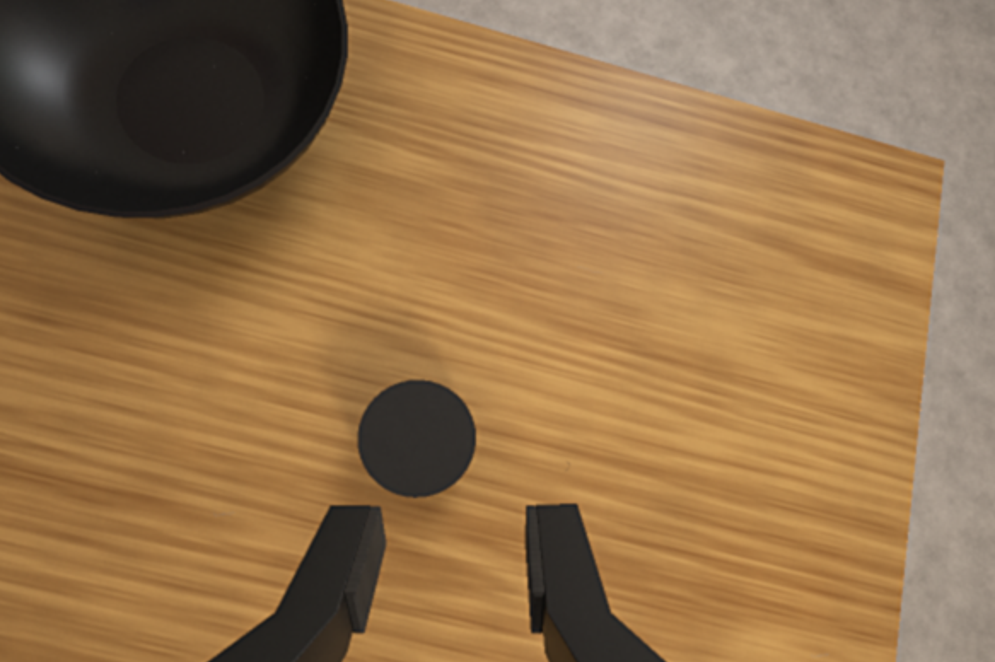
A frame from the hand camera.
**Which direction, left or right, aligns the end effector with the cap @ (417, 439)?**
left

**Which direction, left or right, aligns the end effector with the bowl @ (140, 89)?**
left

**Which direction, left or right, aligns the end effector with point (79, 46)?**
left

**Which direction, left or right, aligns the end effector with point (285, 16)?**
left

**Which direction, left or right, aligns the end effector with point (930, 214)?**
right

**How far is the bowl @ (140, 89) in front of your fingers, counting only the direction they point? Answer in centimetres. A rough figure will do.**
25

